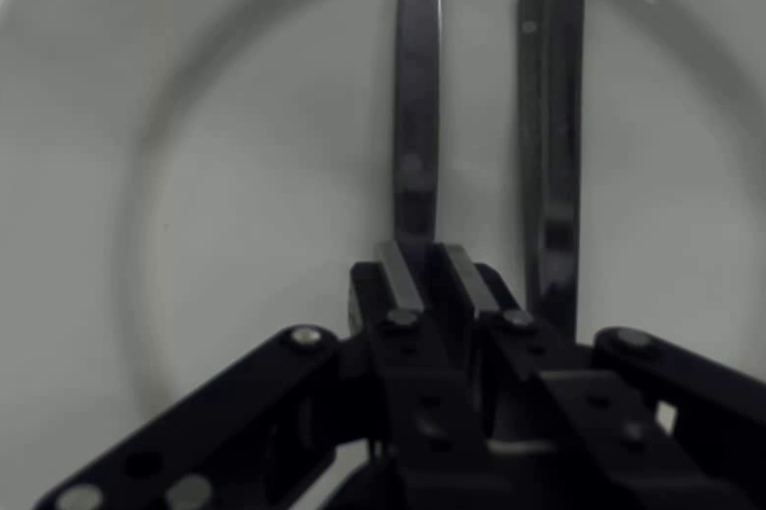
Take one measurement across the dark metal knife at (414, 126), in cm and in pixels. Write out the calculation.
Actual span ≈ 1.2 cm
Edges: (392, 126), (439, 127)
Span in pixels = √((439 - 392)² + (127 - 126)²) = 47 px
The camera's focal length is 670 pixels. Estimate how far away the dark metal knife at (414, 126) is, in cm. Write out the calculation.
Distance = focal length · actual span / span in pixels = 670 · 1.2 / 47 = 17.1 cm
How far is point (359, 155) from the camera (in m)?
0.18
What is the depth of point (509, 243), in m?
0.18
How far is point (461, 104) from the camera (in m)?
0.18
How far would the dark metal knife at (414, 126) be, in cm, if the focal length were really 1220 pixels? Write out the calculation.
Distance = focal length · actual span / span in pixels = 1220 · 1.2 / 47 = 31.1 cm
